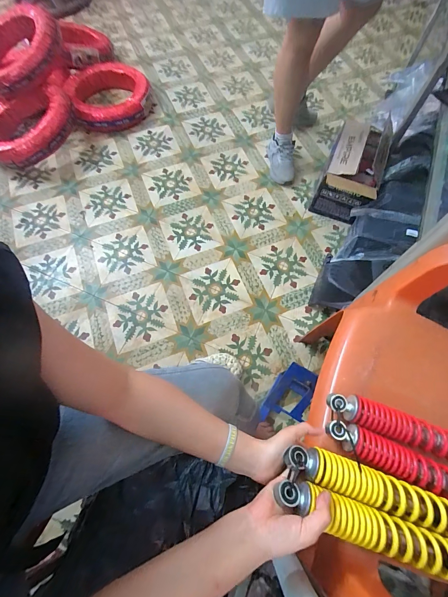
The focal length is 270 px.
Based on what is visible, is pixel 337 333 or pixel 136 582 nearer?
pixel 136 582

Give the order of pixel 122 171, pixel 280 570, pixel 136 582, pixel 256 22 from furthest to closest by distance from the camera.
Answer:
1. pixel 256 22
2. pixel 122 171
3. pixel 280 570
4. pixel 136 582

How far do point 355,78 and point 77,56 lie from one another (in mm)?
1461

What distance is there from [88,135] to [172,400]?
1.446m

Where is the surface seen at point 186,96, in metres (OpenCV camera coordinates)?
(-0.199, -1.076, 1.448)

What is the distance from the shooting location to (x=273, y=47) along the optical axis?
1.555 m

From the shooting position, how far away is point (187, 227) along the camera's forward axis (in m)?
1.127

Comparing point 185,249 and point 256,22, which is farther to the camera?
point 256,22

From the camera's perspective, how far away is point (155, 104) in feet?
4.815

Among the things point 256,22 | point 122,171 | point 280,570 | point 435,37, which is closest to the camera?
point 280,570

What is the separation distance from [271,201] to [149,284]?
2.079ft

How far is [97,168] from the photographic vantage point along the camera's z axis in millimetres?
1258

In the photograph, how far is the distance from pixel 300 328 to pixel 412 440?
21.63 inches

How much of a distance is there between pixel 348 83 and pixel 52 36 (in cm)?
146.0

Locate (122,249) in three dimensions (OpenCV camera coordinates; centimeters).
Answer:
(-40.1, -19.2, 107.7)

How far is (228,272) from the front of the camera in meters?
1.048

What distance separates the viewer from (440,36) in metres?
1.457

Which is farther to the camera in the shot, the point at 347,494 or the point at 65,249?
the point at 65,249

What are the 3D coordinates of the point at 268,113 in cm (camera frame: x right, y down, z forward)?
(23.5, -96.6, 142.2)

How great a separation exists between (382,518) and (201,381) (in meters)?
0.302

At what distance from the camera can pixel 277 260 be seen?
42.15 inches

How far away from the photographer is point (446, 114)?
761 millimetres

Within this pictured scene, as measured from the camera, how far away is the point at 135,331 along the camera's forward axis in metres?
0.957
